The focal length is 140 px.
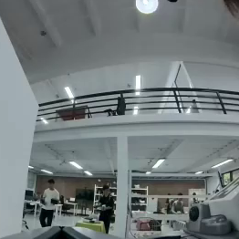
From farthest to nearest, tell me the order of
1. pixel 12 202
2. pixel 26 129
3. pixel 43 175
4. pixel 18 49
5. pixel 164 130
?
pixel 43 175, pixel 18 49, pixel 164 130, pixel 26 129, pixel 12 202

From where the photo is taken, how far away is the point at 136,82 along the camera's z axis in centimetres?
583.2

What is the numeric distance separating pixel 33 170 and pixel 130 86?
17.452 ft

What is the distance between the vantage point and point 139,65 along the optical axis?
5.32 metres

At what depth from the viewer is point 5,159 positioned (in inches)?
28.67

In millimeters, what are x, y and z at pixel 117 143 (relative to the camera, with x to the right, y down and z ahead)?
(-17, 506, 2990)

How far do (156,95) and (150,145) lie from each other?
1.37 meters

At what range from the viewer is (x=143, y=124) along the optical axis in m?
3.17

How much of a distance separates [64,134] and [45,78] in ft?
9.89

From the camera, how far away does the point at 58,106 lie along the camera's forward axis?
382.1cm

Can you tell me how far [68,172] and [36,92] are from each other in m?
3.86

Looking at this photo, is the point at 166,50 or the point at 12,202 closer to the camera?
the point at 12,202

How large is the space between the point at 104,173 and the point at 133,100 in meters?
3.56

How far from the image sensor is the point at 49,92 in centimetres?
561.6

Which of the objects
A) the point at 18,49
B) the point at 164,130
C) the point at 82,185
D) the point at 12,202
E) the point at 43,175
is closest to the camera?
the point at 12,202

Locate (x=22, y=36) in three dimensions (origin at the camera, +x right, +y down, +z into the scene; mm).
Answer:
(-2828, -2974, 3673)

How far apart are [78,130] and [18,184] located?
2.42 meters

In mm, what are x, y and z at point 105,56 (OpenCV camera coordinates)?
(-373, -2155, 4780)

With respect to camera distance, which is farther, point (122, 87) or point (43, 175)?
point (122, 87)

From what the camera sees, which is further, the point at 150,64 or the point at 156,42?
the point at 150,64

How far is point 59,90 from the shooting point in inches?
223.09

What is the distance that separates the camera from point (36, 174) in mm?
4637

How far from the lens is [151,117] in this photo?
10.372 feet
